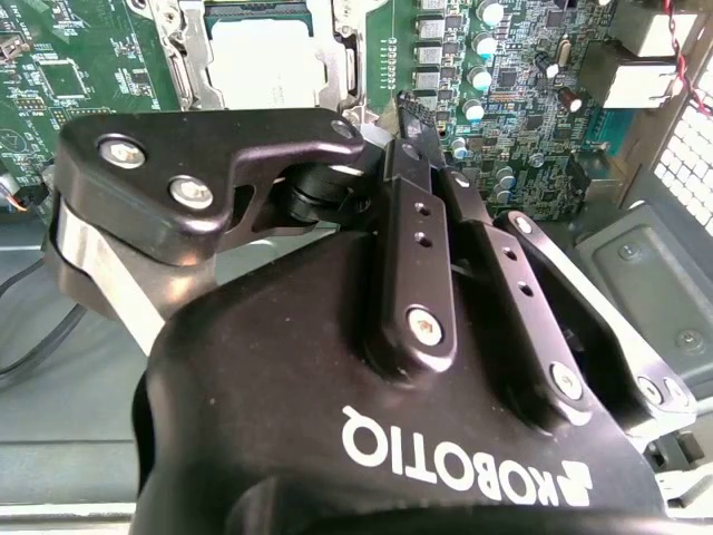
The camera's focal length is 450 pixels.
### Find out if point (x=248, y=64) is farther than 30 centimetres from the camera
nope

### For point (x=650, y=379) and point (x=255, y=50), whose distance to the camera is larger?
point (x=255, y=50)

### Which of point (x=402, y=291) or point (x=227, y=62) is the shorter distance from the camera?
point (x=402, y=291)

